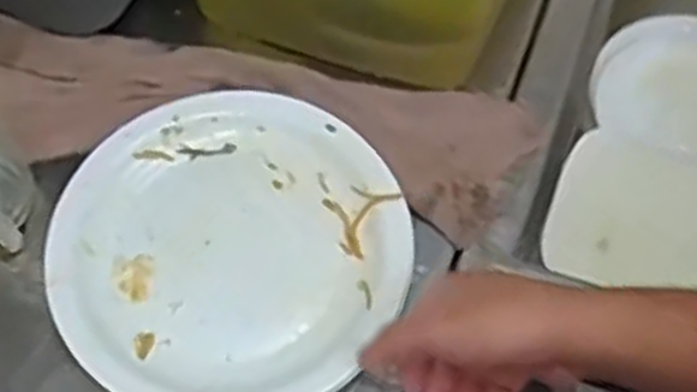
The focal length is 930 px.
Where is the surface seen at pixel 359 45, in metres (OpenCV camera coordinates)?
(0.008, -0.107, 0.658)

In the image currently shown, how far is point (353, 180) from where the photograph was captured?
0.631 m

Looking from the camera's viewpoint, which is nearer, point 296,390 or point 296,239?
point 296,390

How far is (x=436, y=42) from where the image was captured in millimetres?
638

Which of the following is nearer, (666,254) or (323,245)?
(323,245)

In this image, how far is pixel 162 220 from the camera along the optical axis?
62.3 cm

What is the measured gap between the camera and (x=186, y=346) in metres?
0.580

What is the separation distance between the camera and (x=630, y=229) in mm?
712

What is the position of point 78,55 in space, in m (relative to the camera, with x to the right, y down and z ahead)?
(-0.200, -0.104, 0.689)

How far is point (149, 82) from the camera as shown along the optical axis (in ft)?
2.214

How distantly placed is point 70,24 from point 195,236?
0.639 feet

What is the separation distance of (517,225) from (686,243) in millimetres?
158

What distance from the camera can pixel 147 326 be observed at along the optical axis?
58.5 cm

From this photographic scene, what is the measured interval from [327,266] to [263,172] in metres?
0.081

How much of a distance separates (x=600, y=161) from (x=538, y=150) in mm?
93

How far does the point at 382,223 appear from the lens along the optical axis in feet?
2.023

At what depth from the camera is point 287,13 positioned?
65.0 centimetres

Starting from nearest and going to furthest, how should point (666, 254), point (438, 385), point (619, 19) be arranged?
point (438, 385) → point (666, 254) → point (619, 19)

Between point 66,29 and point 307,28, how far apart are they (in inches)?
7.12

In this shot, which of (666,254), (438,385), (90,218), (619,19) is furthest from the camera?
(619,19)

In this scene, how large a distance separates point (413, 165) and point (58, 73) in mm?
270

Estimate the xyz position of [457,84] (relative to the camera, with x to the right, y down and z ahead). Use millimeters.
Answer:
(79, -80, 673)

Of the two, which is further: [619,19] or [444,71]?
[619,19]
